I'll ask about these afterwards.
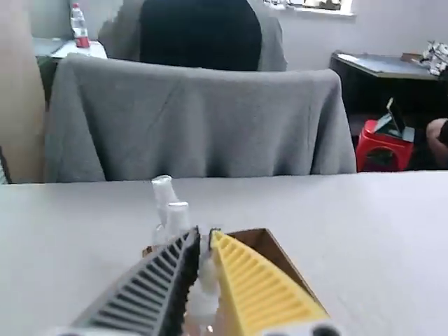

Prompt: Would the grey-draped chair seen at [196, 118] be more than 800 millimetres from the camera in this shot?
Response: No.

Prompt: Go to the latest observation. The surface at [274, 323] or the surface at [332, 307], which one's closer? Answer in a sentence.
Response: It's the surface at [274, 323].

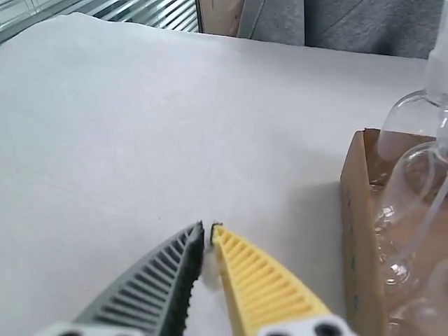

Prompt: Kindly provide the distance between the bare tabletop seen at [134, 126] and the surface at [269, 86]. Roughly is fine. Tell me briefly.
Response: Somewhere around 188 millimetres.

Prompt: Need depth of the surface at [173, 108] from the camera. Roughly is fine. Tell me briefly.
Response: Approximately 408 millimetres.

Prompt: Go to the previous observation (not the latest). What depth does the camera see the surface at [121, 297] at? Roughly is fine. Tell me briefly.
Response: Estimated at 87 millimetres.

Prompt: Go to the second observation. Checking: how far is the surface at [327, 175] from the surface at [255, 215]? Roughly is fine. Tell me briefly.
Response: Around 89 millimetres, point to point.

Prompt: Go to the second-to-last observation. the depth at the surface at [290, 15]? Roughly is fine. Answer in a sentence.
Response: That's 2134 millimetres.

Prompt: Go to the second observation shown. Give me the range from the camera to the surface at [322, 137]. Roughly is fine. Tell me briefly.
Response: Close to 360 millimetres.

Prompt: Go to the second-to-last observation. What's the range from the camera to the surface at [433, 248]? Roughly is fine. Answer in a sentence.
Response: The camera is 488 millimetres from the surface at [433, 248].

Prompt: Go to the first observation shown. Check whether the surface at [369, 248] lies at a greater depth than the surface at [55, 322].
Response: Yes.

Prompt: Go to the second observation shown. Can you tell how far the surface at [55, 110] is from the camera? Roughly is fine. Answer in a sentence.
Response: I'd say 418 millimetres.

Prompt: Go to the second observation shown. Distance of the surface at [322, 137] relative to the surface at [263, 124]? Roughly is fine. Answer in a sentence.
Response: I get 71 millimetres.

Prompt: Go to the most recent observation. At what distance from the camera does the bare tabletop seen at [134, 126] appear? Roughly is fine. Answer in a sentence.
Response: The camera is 388 millimetres from the bare tabletop seen at [134, 126].

